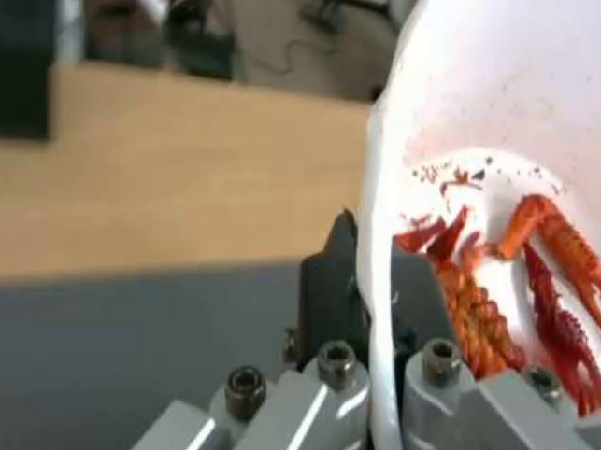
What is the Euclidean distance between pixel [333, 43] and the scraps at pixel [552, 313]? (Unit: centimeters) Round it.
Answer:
292 centimeters
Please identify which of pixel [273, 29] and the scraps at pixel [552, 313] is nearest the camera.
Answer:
the scraps at pixel [552, 313]
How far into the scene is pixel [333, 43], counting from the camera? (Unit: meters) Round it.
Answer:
2.98 meters
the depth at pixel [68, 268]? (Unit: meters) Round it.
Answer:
0.40 meters
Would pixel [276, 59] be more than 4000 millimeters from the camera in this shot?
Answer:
no
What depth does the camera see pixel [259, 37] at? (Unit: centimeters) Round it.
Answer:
264 centimeters
